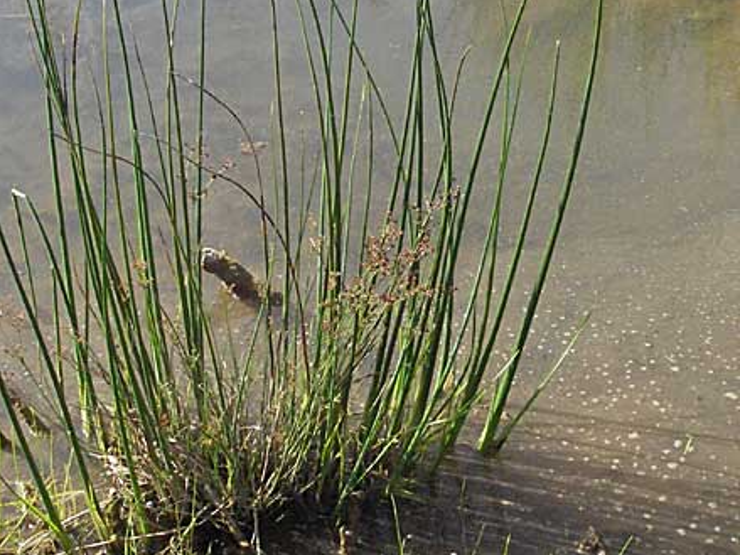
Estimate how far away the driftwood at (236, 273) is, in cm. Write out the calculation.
Endpoints: (201, 248), (277, 306)
Actual span ≈ 22.3 cm
Span in pixels = sqrt((277 - 201)^2 + (306 - 248)^2) = 96 px
Focal length ≈ 1230 px
Depth = focal length * actual span / span in pixels = 1230 * 22.3 / 96 = 285.7 cm
